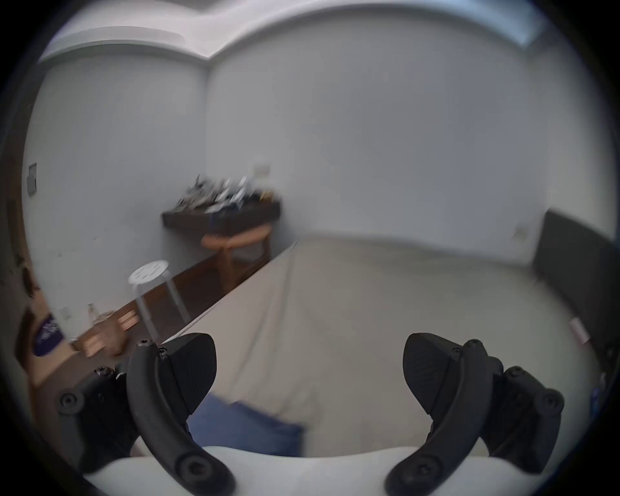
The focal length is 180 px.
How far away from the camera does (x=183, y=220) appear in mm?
1148

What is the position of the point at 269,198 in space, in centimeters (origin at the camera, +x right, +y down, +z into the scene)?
(-32.2, -39.7, 137.4)

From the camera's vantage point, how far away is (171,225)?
4.108 ft

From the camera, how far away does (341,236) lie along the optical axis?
1365 mm

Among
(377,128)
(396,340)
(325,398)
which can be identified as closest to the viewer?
(325,398)

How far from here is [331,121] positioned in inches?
42.81

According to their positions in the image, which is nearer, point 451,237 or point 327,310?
point 327,310

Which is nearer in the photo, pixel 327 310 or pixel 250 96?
pixel 327 310

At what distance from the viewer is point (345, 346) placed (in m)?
0.483

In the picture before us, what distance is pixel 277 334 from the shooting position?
0.518m

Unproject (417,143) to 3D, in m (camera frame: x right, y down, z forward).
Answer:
(0.697, -0.683, 0.933)

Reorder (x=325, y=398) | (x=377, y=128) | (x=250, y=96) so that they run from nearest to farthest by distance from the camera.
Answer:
(x=325, y=398) < (x=377, y=128) < (x=250, y=96)

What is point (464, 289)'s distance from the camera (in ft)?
2.286

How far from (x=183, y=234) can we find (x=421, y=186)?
2.073 meters

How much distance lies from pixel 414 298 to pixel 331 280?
1.240 feet

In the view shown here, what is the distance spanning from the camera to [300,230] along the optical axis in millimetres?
1480

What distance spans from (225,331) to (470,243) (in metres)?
1.531

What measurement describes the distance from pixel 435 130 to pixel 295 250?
123.3 centimetres

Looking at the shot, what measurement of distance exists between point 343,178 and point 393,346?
1084mm

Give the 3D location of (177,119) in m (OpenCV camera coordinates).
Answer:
(-1.247, -1.214, 1.129)

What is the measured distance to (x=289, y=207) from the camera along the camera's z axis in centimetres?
144.8

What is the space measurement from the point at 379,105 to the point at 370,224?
856 millimetres

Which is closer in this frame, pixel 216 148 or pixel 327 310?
pixel 327 310
